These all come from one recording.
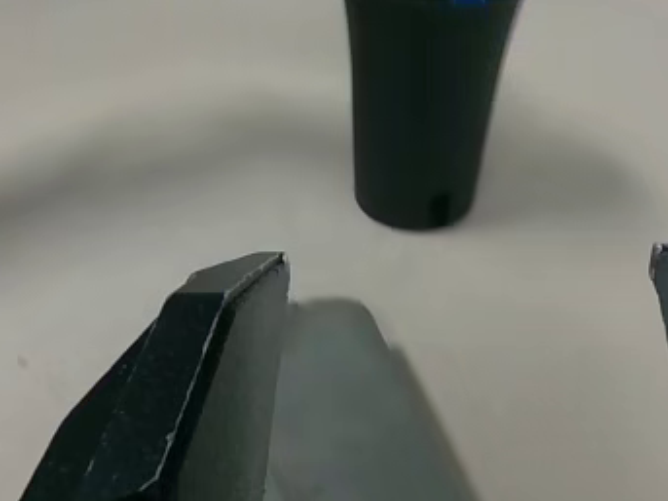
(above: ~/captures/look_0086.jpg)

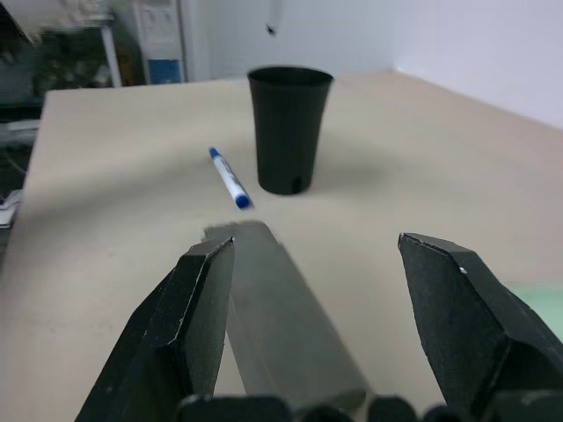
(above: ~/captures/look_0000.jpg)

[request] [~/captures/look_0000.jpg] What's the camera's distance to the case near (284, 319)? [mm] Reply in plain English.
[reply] That's 199 mm.
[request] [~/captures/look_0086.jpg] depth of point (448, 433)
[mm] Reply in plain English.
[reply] Its depth is about 250 mm.
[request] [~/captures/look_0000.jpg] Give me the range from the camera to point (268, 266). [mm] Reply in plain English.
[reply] I'd estimate 234 mm.
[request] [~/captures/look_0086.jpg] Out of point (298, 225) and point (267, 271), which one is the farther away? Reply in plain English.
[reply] My answer is point (298, 225).
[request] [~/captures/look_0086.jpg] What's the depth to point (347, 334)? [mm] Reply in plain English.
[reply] I'd say 280 mm.
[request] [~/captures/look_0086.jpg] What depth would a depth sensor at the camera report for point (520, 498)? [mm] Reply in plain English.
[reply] Approximately 232 mm.
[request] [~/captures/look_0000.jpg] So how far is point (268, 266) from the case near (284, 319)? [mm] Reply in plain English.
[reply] 44 mm or so.
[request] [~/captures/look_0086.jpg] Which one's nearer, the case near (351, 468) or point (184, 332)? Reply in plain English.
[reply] Point (184, 332), by the look of it.
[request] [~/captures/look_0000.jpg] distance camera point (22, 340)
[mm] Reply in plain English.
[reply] 206 mm or so.
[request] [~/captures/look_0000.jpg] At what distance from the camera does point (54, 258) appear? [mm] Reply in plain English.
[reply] Depth: 265 mm.
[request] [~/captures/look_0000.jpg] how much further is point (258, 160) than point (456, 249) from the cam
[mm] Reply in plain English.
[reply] 266 mm more distance.
